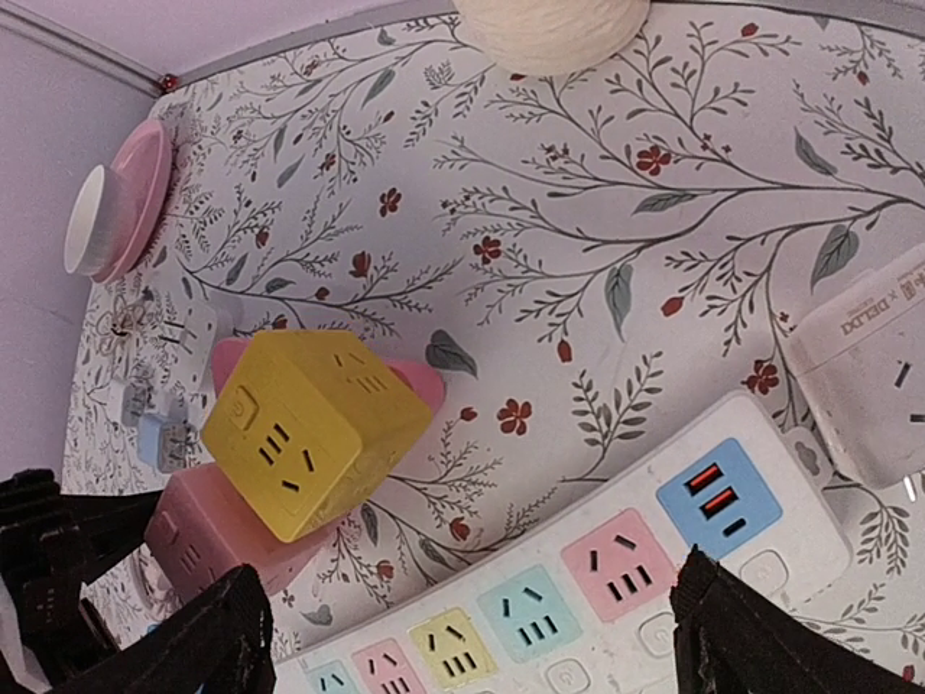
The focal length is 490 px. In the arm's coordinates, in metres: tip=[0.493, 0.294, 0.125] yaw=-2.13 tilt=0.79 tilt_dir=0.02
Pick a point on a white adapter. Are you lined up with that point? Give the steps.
White adapter: at (856, 353)
Where the gripper would land if lowered vertically: (583, 527)
Error right in the image ~ 0.094 m
Error up in the image ~ 0.050 m
Image right, in the arm's axes = (cos(yaw), sin(yaw)) = (cos(-2.13), sin(-2.13)) = (-0.531, -0.848)
Image up, in the arm's axes = (-sin(yaw), cos(yaw)) = (0.848, -0.531)
Move = error right * image right + error up * image up = 0.094 * (-0.531, -0.848) + 0.050 * (0.848, -0.531) = (-0.008, -0.106) m
New position = tip + move = (0.493, 0.294) + (-0.008, -0.106) = (0.485, 0.188) m
Length of the move = sqrt((-0.008)**2 + (-0.106)**2) = 0.106 m
Lined up (within 0.02 m)? 0.106 >= 0.02, so no
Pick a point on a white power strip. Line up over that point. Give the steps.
White power strip: at (567, 613)
Where the gripper would land if lowered vertically: (583, 527)
Error right in the image ~ -0.006 m
Error up in the image ~ -0.034 m
Image right, in the arm's axes = (cos(yaw), sin(yaw)) = (cos(-2.13), sin(-2.13)) = (-0.531, -0.848)
Image up, in the arm's axes = (-sin(yaw), cos(yaw)) = (0.848, -0.531)
Move = error right * image right + error up * image up = -0.006 * (-0.531, -0.848) + (-0.034) * (0.848, -0.531) = (-0.026, 0.023) m
New position = tip + move = (0.493, 0.294) + (-0.026, 0.023) = (0.467, 0.317) m
Length of the move = sqrt((-0.026)**2 + 0.023**2) = 0.035 m
Lined up already (within 0.02 m)? 0.035 >= 0.02, so no
